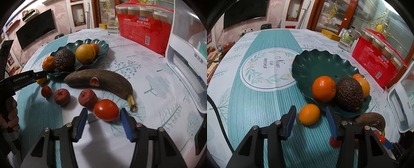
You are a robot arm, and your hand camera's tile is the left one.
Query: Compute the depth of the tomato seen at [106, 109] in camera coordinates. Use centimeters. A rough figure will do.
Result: I'd estimate 11cm.
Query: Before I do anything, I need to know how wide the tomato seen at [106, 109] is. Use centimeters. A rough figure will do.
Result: My estimate is 4cm.
